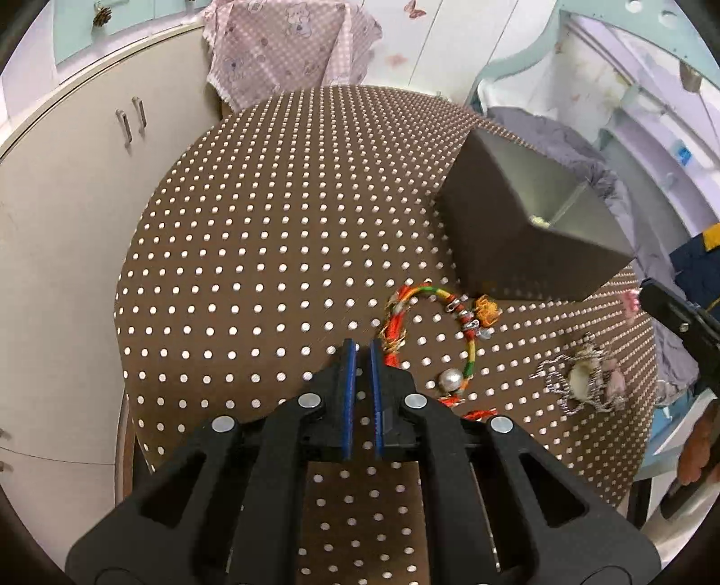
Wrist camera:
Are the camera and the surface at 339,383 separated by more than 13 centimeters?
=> no
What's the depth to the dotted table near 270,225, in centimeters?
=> About 15.5 centimeters from the camera.
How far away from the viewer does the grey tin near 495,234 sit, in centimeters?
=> Approximately 13.6 centimeters.
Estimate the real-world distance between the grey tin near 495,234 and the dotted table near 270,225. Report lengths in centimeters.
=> 12.7 centimeters or so.
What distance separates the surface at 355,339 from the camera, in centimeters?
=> Its depth is about 13.0 centimeters.
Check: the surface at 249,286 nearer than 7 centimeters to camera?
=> no
